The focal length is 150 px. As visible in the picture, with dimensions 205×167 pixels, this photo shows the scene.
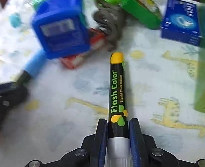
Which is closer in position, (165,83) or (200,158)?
(200,158)

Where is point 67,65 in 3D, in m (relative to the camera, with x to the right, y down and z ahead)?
(-0.040, -0.021, 0.173)

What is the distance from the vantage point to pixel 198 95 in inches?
4.63

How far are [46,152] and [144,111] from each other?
0.313 feet

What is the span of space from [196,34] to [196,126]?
11.7 cm

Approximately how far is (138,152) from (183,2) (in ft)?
0.835

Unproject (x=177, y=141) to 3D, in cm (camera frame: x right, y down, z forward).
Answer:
(6.1, 4.9, 11.0)

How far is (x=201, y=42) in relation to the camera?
0.155 metres

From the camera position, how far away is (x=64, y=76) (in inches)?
6.80

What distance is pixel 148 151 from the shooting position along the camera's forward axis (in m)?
0.077

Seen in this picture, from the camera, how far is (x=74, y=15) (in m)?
0.124

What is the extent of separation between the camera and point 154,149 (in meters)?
0.076

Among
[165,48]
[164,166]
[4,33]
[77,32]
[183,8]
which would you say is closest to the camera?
[164,166]

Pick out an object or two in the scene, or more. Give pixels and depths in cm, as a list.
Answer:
- black Flash Color marker [116,93]: 13.1 cm
- blue-capped marker [33,68]: 17.5 cm

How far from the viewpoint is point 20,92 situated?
14.5 cm

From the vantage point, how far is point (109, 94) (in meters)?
0.137

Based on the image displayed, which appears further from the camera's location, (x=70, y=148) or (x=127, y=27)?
(x=127, y=27)

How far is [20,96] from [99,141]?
104 mm
